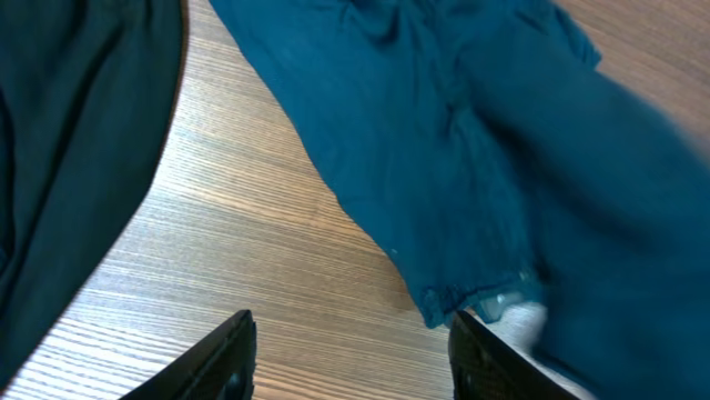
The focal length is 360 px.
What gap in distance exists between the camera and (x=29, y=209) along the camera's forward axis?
26.4 cm

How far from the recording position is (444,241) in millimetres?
326

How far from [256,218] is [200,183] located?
0.056 metres

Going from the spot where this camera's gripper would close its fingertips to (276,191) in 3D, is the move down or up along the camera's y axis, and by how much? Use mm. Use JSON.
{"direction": "up", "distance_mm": 42}

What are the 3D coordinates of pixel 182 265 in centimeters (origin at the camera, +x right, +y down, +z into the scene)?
(-14.8, 5.5, 30.6)

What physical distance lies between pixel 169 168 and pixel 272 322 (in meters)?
0.160

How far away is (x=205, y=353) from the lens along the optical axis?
0.227ft

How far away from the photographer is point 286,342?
1.058 ft

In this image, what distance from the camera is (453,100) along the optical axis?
332 millimetres

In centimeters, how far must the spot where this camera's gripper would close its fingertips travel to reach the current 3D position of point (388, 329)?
26.1

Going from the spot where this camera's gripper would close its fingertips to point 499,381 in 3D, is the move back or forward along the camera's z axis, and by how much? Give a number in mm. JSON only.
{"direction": "back", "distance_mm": 31}

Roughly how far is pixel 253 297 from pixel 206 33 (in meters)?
0.231

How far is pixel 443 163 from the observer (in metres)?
0.331

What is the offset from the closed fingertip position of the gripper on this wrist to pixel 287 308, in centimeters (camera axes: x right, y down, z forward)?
(-6.0, 6.2, 22.7)

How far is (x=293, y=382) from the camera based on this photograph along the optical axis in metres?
0.324

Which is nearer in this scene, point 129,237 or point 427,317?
point 129,237

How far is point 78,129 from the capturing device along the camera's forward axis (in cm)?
27.4

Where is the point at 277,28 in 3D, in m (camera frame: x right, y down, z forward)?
(-0.066, -0.147, 0.306)

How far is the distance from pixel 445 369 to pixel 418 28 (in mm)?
324

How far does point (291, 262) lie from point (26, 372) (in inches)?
8.86

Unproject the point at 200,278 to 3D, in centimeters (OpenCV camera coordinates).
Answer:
(-13.4, 6.7, 30.8)

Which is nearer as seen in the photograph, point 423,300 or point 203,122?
point 203,122

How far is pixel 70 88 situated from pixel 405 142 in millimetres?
270

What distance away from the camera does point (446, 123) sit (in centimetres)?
33.2
